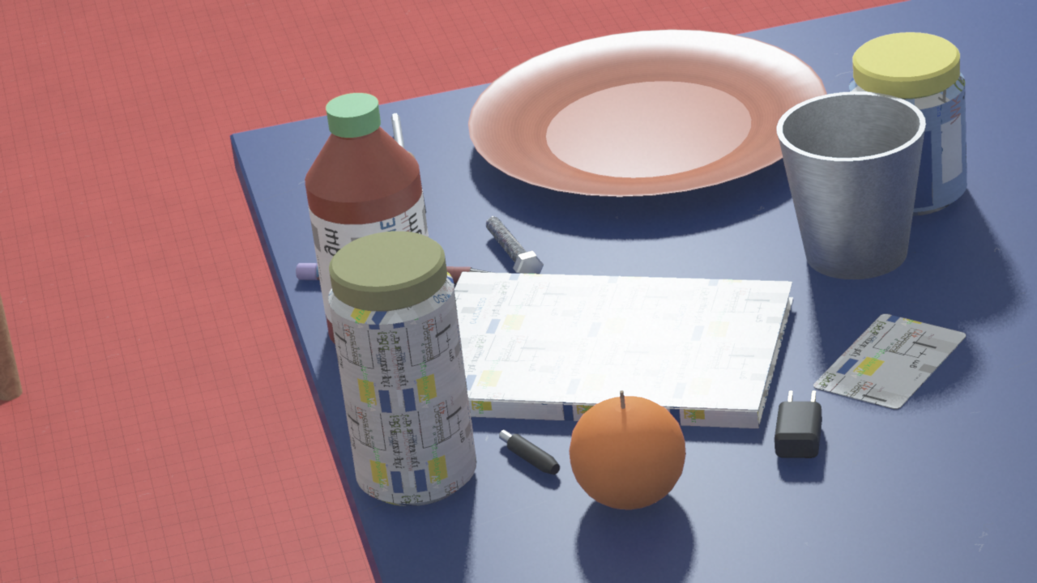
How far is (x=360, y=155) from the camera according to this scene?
1592 millimetres

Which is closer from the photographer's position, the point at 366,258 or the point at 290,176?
the point at 366,258

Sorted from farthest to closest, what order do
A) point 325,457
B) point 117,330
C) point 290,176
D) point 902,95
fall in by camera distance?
point 117,330, point 325,457, point 290,176, point 902,95

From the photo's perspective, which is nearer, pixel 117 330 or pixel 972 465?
pixel 972 465

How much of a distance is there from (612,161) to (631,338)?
0.232 metres

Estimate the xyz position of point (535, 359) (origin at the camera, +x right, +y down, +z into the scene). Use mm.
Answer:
(9, 39, 1599)

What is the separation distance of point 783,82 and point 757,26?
6.529 feet

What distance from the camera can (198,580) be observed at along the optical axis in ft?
9.360

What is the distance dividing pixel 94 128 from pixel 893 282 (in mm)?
2264

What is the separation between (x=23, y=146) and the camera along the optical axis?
12.274 feet

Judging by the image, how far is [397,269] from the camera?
144.8cm

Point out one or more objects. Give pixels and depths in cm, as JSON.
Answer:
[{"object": "card", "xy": [889, 361], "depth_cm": 158.0}, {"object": "plate", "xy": [642, 112], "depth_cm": 186.6}]

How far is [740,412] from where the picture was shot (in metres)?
1.534

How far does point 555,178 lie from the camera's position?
177.8 centimetres

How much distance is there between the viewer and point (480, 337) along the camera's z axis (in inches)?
63.99

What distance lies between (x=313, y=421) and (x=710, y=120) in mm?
1316

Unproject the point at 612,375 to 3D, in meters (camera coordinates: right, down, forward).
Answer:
(0.053, 0.047, 1.576)

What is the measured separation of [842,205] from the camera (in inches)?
64.11
